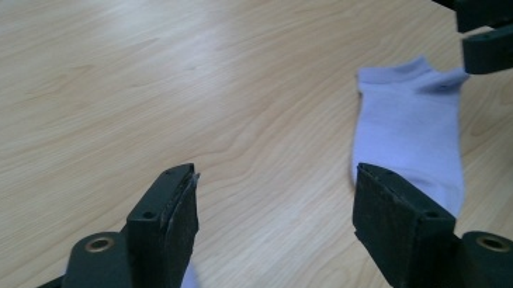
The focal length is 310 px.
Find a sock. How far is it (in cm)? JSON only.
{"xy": [406, 136], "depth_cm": 24.5}
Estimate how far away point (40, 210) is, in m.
0.20
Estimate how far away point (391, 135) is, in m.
0.25
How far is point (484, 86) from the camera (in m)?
0.29
